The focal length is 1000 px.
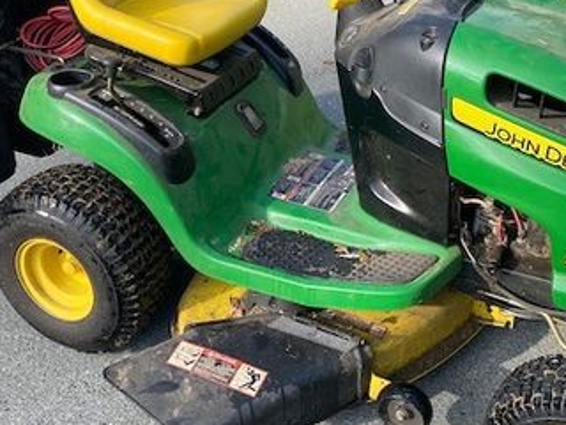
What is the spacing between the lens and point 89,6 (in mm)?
2598

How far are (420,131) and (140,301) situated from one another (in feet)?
2.99

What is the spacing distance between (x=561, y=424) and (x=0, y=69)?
185cm

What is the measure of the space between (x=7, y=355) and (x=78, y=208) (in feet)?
1.72

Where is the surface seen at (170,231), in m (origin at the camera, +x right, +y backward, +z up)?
(-0.29, -2.56, -0.05)

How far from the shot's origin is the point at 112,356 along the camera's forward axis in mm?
2777

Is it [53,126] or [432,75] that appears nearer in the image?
[432,75]

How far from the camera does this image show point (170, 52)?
8.30ft

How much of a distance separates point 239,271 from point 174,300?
1.64 ft

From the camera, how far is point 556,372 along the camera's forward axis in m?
2.18

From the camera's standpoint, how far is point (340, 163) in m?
2.84

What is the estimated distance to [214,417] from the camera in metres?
2.32

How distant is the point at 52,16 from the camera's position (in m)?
3.00

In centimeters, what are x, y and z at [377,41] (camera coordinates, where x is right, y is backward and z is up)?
(21, -226, 39)

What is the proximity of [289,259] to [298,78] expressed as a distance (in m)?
0.73

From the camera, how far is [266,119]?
9.43 ft

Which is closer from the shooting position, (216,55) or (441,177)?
(441,177)

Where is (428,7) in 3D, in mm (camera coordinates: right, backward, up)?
(330, -2261, 463)

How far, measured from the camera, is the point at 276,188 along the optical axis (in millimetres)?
2771

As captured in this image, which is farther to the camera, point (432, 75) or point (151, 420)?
point (151, 420)

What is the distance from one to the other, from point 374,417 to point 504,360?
424 mm
